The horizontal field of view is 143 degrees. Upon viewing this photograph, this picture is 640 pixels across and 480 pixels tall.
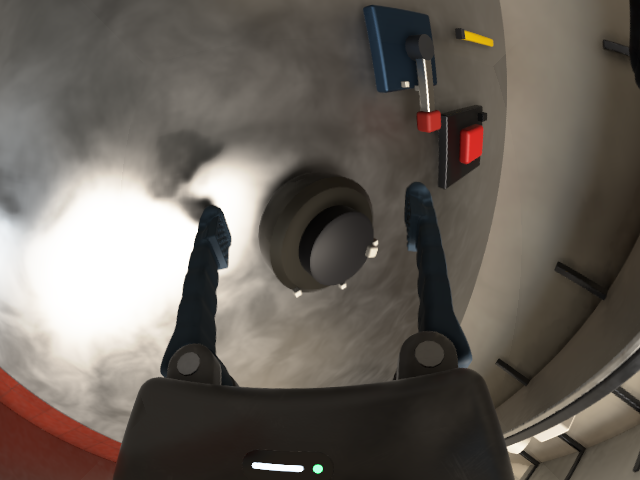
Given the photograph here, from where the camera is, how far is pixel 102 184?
0.406 feet

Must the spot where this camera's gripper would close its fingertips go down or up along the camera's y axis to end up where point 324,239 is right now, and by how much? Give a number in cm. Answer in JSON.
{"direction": "down", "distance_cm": 1.9}

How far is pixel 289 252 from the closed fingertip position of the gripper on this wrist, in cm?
4.1

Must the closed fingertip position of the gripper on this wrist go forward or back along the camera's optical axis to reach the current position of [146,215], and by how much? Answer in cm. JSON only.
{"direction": "back", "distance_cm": 2.4}

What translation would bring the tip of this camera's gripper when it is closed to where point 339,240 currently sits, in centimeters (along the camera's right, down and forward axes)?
(1.9, 2.0, 1.9)

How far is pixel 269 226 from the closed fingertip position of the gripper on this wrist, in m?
0.04

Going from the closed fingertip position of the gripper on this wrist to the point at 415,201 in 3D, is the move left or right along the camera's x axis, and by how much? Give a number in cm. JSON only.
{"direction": "right", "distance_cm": 6.1}

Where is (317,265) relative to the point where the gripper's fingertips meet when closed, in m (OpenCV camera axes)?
(0.002, 0.039, 0.016)

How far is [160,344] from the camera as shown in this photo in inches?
7.68

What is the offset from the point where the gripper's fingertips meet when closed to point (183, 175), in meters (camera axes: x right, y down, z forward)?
(-0.090, -0.025, -0.019)

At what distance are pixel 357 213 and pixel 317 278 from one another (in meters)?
0.06

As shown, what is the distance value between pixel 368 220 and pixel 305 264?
0.06m

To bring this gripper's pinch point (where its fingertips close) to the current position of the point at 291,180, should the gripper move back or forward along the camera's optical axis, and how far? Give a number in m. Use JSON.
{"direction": "forward", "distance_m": 0.030}

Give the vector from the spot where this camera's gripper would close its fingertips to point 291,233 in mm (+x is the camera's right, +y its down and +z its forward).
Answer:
(-17, 15, 14)

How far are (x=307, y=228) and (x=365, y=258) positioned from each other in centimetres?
6.3

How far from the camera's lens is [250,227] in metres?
0.21

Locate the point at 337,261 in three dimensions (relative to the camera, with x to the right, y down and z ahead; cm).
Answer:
(1.4, 1.7, 20.3)

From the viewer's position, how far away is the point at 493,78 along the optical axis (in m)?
0.34

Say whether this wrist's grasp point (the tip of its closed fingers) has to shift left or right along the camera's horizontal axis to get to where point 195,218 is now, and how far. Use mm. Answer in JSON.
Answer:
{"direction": "left", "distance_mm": 88}

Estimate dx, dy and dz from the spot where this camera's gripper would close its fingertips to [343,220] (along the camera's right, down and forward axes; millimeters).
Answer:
(22, 5, 12)
